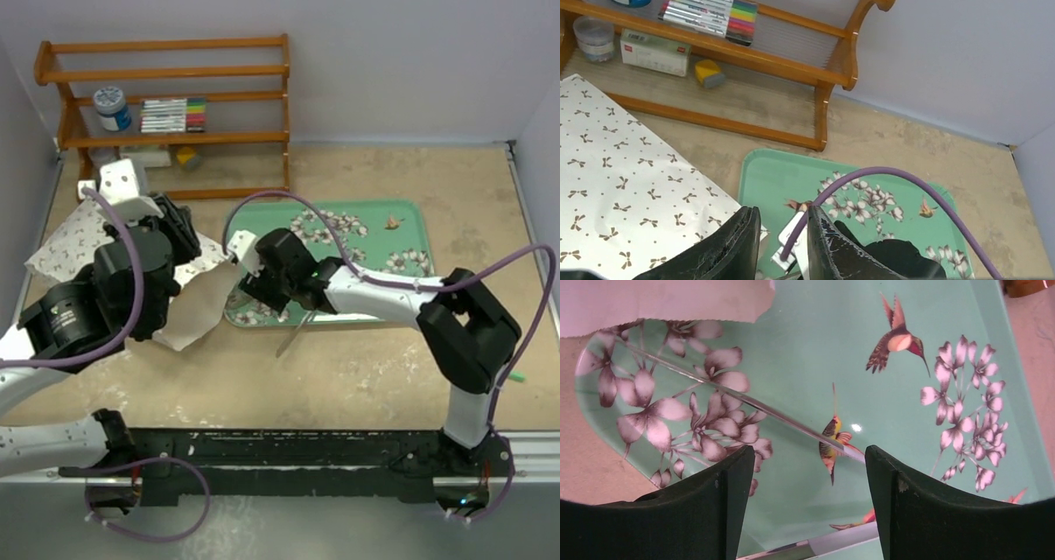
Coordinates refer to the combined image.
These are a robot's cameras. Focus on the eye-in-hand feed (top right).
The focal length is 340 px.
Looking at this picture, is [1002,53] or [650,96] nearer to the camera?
[650,96]

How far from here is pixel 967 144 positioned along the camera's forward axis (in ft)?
2.82

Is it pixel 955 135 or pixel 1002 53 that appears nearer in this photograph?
pixel 1002 53

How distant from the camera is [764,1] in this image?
621mm

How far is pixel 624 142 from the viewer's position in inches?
16.50

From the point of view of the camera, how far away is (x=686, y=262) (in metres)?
0.08

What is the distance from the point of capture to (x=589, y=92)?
0.47 metres

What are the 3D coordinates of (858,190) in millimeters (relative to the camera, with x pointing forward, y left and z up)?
(650, -97, -96)

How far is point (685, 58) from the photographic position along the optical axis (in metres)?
0.60

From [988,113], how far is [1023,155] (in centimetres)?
19.1

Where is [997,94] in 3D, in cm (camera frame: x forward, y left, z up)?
(78.6, -43.4, 10.4)

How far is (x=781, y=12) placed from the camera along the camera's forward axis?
62.1 centimetres

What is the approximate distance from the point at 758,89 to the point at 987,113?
1.827ft

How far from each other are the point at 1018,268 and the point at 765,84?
0.65m

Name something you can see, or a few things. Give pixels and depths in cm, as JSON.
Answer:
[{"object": "tray", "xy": [776, 178], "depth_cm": 60.1}, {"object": "bag", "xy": [564, 178], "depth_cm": 35.2}]

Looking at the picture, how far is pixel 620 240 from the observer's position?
0.32 m

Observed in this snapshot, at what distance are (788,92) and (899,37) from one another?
24.9 cm

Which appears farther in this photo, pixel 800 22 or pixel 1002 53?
pixel 1002 53
